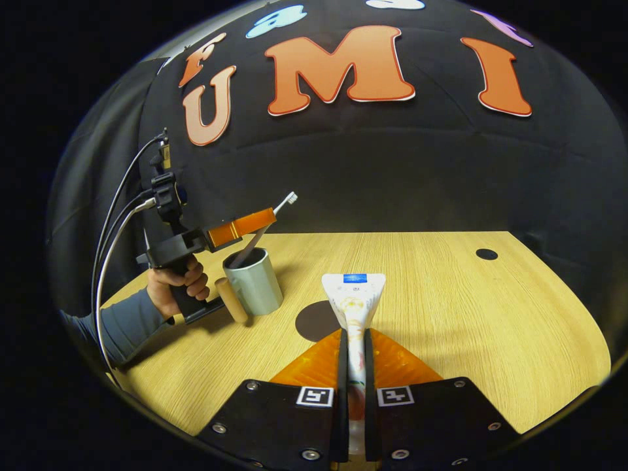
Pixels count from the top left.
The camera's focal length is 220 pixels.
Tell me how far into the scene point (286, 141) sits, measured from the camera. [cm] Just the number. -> 48.8
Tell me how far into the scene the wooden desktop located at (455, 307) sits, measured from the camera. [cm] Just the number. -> 23.1
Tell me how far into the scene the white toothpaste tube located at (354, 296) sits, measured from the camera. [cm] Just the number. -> 13.9
